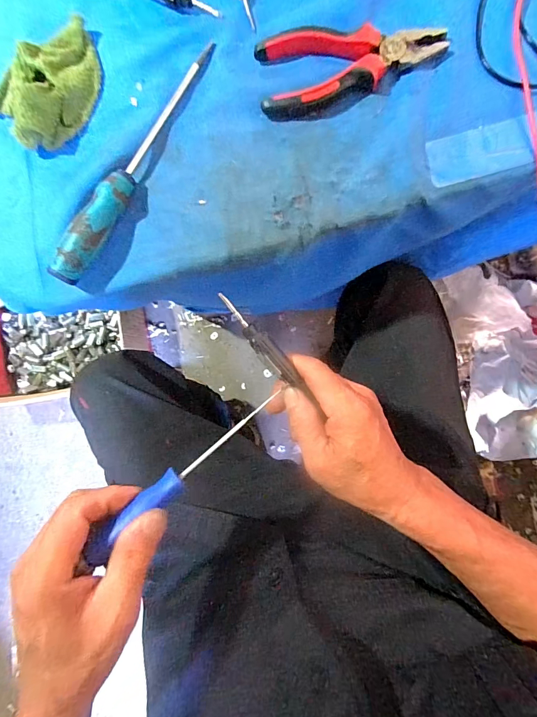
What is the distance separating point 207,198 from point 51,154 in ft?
0.503

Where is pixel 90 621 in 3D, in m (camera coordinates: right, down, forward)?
(-0.105, 0.155, 0.222)

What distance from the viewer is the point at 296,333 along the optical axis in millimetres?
960

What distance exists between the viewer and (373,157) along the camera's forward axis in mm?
328

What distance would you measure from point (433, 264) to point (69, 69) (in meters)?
0.492

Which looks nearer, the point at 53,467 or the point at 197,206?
the point at 197,206

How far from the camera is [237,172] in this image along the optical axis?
1.108 feet

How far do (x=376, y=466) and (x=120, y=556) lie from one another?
18.1cm

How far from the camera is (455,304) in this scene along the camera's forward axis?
0.855 metres

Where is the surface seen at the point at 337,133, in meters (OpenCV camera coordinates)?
(0.061, -0.197, 0.330)

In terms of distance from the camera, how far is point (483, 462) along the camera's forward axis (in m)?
0.520

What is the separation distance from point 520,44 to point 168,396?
0.517 meters

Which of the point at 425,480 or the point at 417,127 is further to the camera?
the point at 417,127

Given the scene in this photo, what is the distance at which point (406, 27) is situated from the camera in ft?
1.065

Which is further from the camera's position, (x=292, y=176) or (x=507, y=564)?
(x=292, y=176)

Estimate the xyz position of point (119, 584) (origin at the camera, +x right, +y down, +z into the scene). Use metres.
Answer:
(-0.092, 0.139, 0.232)

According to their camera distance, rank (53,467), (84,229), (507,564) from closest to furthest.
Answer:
(507,564) → (84,229) → (53,467)

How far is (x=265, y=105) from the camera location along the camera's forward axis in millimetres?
329

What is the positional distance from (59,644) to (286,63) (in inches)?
18.06

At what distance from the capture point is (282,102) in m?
0.322

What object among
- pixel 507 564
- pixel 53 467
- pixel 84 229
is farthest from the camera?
pixel 53 467

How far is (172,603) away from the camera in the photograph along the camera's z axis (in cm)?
40.2

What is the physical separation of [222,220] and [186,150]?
2.95 inches
